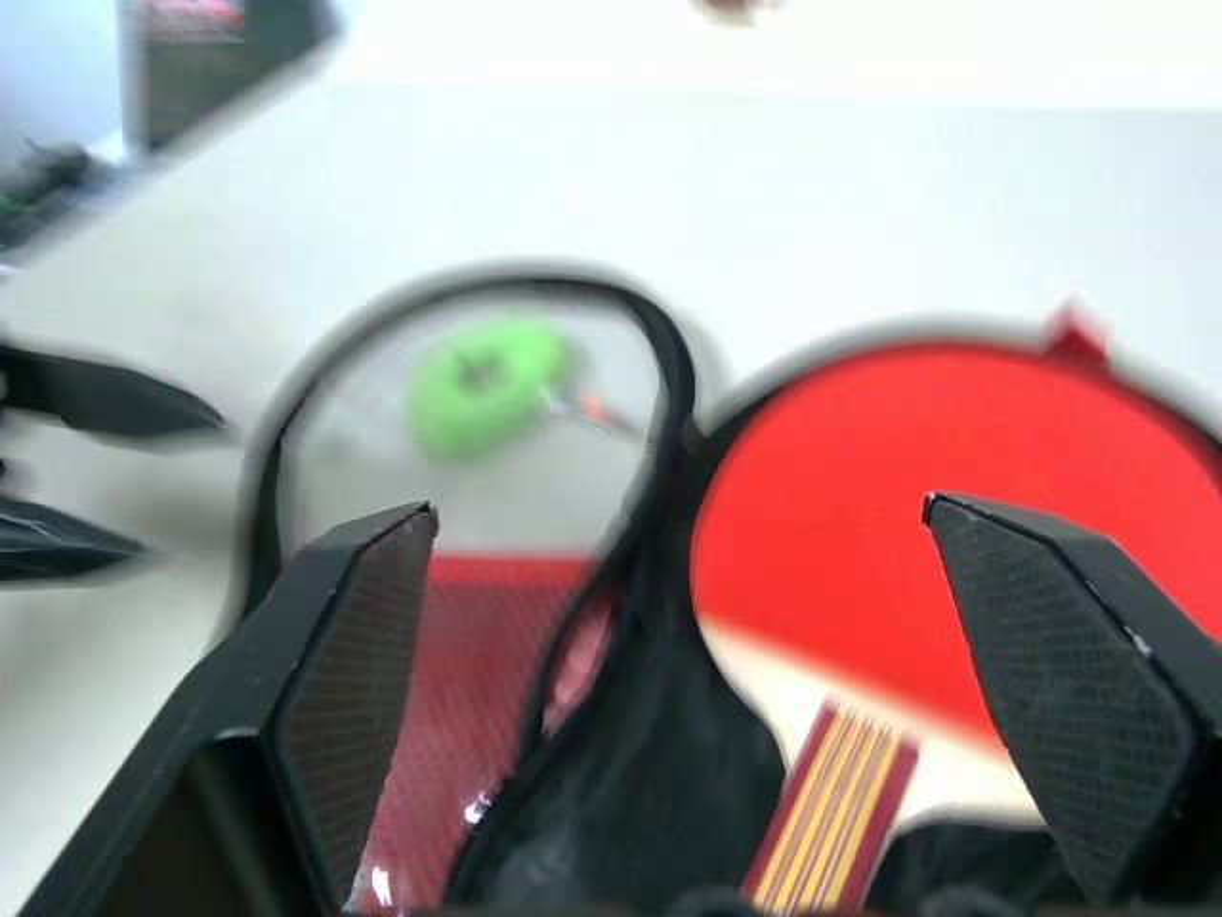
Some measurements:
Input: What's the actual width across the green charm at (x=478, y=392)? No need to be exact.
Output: 8 cm.
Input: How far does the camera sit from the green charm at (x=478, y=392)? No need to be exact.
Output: 33 cm.
